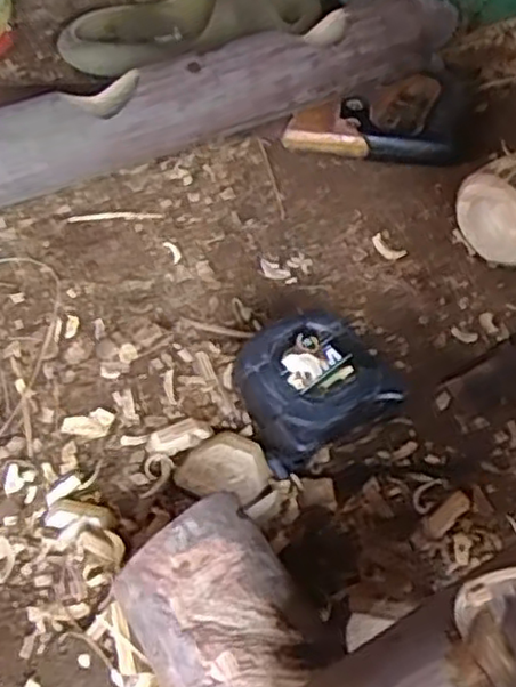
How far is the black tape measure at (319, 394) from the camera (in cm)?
46.8
